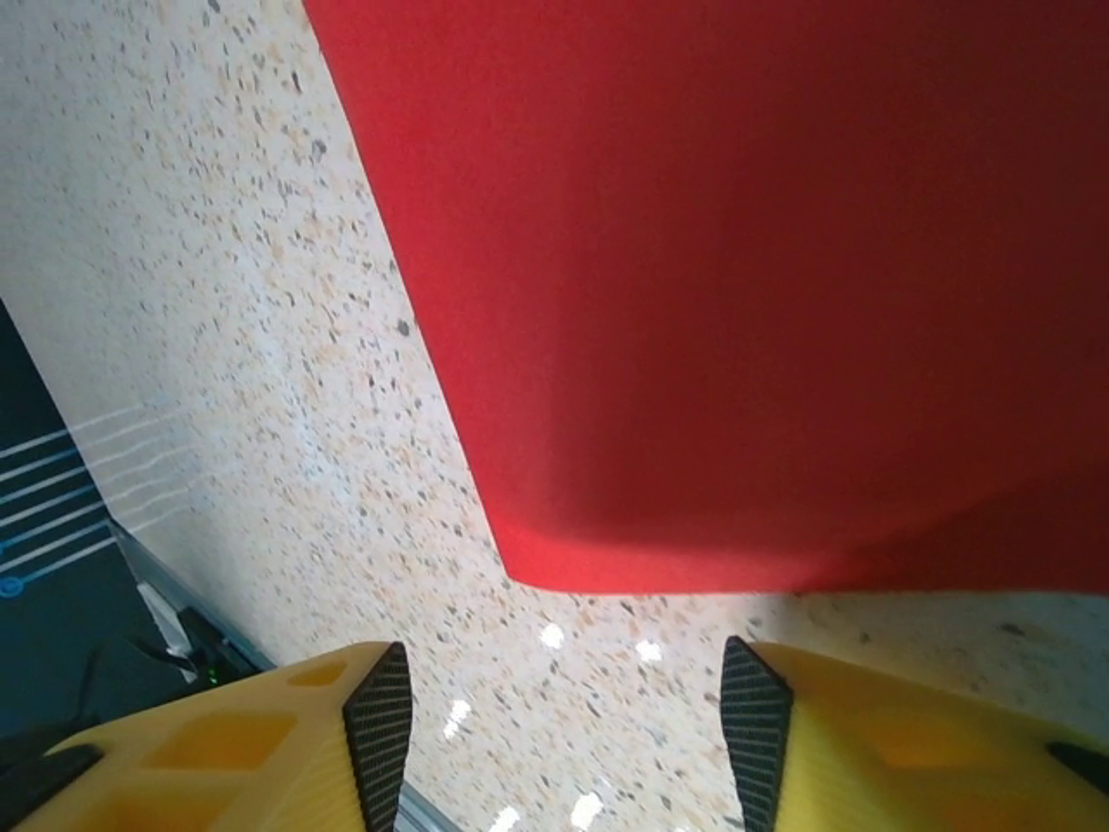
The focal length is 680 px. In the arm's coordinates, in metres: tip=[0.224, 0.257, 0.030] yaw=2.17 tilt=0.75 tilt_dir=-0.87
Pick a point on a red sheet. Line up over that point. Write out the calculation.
Red sheet: pixel (756, 267)
Spot straight below the gripper: (660, 592)
Gap right in the picture: about 0.009 m
Gap up in the picture: about 0.054 m
Picture right, in the arm's axes = (cos(yaw), sin(yaw)) = (cos(2.17), sin(2.17)) = (-0.564, 0.826)
Picture up, in the arm's axes = (-sin(yaw), cos(yaw)) = (-0.826, -0.564)
Move = gap right * picture right + gap up * picture up = 0.009 * (-0.564, 0.826) + 0.054 * (-0.826, -0.564) = (-0.050, -0.023) m
Goal = tip + move = (0.224, 0.257) + (-0.050, -0.023) = (0.174, 0.234) m
Distance to move = sqrt((-0.050)^2 + (-0.023)^2) = 0.055 m
Lined up already (within 0.02 m)? 0.055 >= 0.02, so no
